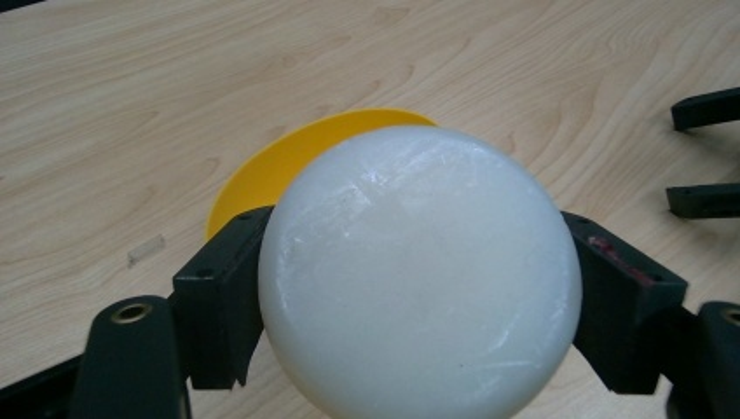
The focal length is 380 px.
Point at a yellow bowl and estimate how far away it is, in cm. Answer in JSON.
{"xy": [253, 189], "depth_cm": 18.7}
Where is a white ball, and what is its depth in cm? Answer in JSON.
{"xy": [419, 274], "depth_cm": 7.1}
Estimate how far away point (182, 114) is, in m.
0.269
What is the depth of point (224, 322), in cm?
6.8
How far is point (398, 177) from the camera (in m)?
0.077
